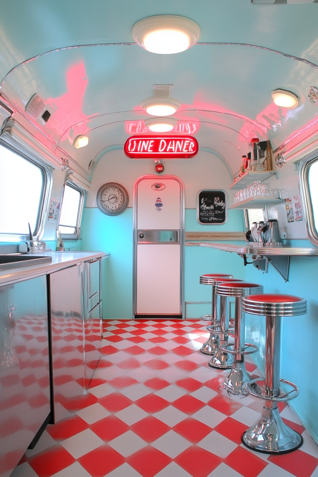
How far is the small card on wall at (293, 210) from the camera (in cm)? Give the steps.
Endpoints: (293, 196), (296, 221)
True span ≈ 22.8 cm
Span in the image = sqrt((296 - 293)^2 + (221 - 196)^2) = 25 px
Focal length ≈ 360 px
Distance = focal length * true span / span in the image = 360 * 22.8 / 25 = 328.3 cm
